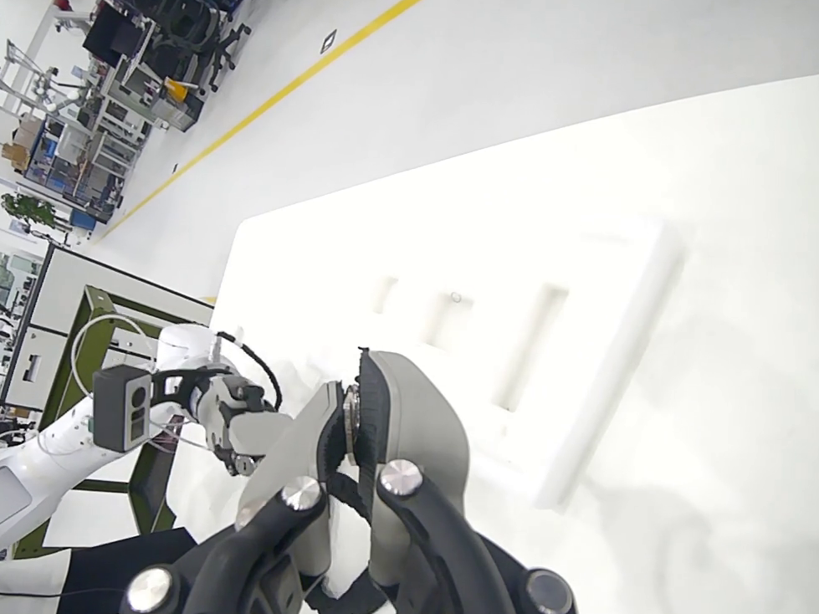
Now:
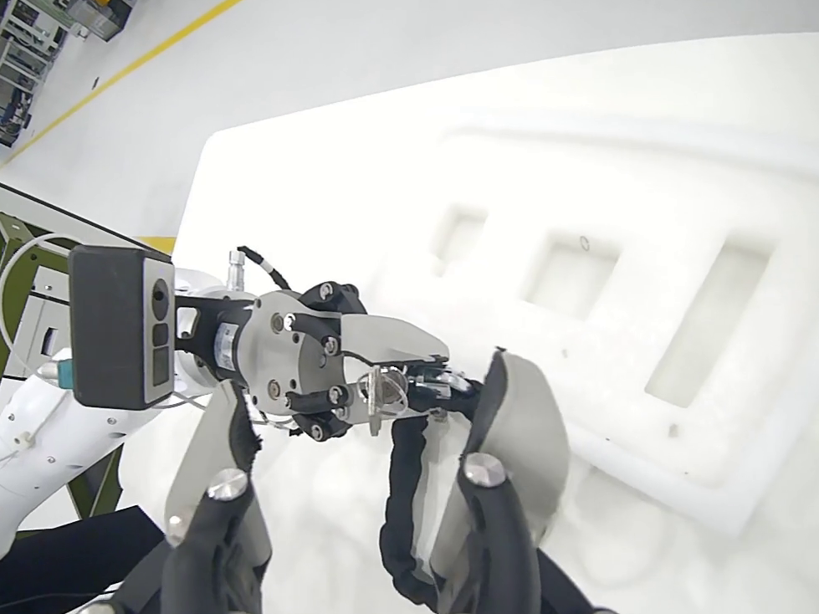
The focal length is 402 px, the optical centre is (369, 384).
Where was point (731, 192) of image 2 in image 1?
[547, 251]
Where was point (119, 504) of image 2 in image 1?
[172, 526]
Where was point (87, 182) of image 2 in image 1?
[167, 252]
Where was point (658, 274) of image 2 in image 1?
[501, 316]
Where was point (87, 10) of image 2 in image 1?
[167, 107]
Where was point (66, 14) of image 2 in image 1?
[150, 111]
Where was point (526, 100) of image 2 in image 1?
[438, 189]
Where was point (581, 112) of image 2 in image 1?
[470, 196]
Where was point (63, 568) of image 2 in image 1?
[120, 572]
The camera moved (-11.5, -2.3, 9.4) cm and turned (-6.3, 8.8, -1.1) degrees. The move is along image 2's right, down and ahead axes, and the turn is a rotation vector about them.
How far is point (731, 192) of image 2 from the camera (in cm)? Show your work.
Same point in image 1: (547, 251)
Lens distortion: too large to triangulate
Depth by eye ≈ 21.1 cm
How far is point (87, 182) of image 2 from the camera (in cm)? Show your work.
Same point in image 1: (167, 252)
Lens distortion: too large to triangulate
Depth by eye ≈ 284.3 cm
